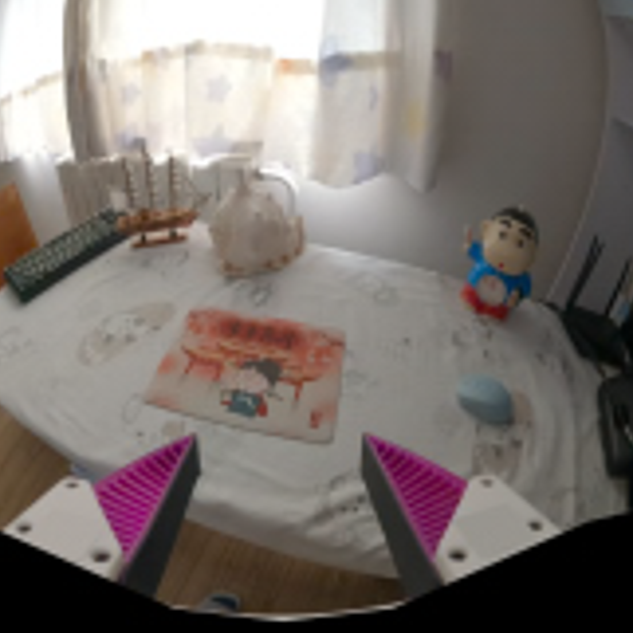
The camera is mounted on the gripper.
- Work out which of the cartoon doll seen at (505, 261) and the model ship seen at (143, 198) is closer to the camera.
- Should be the cartoon doll.
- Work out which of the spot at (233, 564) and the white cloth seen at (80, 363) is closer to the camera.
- Should be the white cloth seen at (80, 363).
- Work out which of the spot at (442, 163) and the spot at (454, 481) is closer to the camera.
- Should be the spot at (454, 481).
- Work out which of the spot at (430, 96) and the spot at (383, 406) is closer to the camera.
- Should be the spot at (383, 406).
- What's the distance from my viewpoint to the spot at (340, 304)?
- Maybe 24.4 inches.
